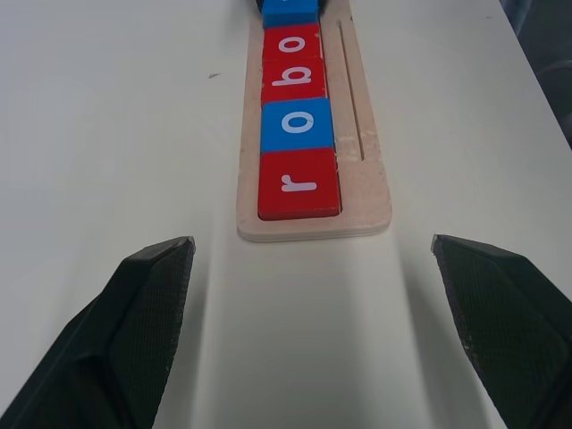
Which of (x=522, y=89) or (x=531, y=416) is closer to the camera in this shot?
(x=531, y=416)

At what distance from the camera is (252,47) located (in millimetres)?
192

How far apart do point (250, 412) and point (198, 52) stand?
7.39 inches

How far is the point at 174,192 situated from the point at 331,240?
0.070m

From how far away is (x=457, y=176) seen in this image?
0.446 feet

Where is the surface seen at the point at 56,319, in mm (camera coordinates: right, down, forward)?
(-83, 38, 127)

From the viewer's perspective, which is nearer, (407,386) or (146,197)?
(407,386)

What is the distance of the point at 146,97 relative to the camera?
0.615ft

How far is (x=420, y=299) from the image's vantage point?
113 millimetres

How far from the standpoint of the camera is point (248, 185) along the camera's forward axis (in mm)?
139

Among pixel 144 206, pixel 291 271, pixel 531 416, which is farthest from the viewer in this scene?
pixel 144 206

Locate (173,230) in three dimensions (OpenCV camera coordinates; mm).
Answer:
(-44, 6, 140)

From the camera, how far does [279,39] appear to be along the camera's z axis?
0.181 m

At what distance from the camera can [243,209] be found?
0.134m

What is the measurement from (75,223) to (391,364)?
13.5 centimetres

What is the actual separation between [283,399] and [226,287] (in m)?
0.041

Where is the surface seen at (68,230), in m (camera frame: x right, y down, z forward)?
(-0.092, 0.006, 0.148)

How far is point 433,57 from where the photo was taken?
17.4cm

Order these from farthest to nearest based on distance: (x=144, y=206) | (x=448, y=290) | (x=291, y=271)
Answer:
(x=144, y=206)
(x=291, y=271)
(x=448, y=290)

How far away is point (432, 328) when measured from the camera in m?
0.108

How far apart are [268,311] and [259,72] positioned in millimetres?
121

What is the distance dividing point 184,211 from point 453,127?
11.8 cm

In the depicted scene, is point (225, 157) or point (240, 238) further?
point (225, 157)
